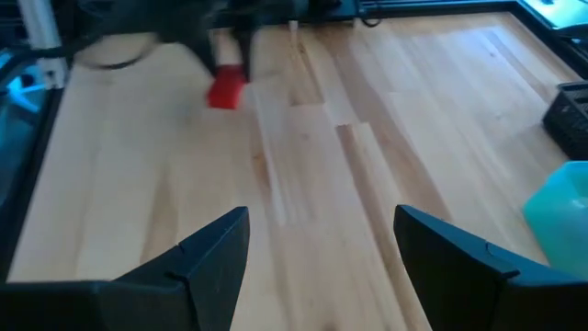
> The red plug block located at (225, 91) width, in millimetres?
~31 mm
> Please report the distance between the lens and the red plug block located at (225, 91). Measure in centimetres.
~31.1 cm
